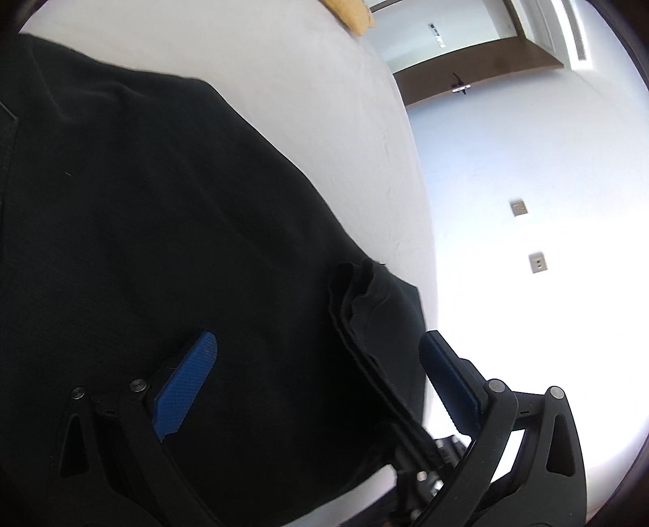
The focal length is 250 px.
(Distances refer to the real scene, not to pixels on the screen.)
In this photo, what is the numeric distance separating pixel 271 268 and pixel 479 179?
5.480 ft

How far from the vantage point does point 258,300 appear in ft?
0.440

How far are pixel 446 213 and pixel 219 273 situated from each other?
156.0 centimetres

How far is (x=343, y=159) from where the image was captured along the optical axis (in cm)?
25.3

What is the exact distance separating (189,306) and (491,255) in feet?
4.775

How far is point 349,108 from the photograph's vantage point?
1.022ft

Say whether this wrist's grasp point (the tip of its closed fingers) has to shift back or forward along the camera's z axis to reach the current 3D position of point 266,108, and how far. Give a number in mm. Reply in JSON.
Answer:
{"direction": "forward", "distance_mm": 38}

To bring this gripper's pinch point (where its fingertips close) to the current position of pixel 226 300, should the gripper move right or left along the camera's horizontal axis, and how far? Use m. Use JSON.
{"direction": "left", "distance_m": 0.046}

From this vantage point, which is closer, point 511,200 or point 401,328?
point 401,328

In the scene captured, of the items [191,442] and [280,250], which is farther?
[280,250]

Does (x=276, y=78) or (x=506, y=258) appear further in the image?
(x=506, y=258)

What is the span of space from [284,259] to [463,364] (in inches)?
4.50

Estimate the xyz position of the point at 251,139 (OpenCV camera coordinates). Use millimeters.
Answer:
(-43, -81, 146)

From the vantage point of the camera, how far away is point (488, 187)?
125.3 centimetres

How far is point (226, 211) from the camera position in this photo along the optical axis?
0.127 m

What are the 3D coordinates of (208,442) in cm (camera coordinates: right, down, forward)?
(-5.3, 8.7, 9.0)

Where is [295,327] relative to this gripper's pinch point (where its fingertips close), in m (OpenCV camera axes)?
(-0.013, 0.004, 0.018)

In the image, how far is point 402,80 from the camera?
201.8cm

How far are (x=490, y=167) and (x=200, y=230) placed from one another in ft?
5.838

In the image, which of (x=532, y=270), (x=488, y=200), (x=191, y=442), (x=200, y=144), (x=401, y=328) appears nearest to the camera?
(x=191, y=442)

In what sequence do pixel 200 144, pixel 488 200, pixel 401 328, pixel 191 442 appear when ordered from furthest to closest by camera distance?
pixel 488 200
pixel 401 328
pixel 200 144
pixel 191 442

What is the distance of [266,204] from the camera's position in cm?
14.7

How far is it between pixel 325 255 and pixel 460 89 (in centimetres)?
239.1

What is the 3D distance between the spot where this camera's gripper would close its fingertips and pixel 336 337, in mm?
42

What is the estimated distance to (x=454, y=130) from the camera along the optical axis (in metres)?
1.550

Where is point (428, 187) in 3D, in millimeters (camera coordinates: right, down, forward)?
(757, -516, 1533)

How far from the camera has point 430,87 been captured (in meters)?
1.751
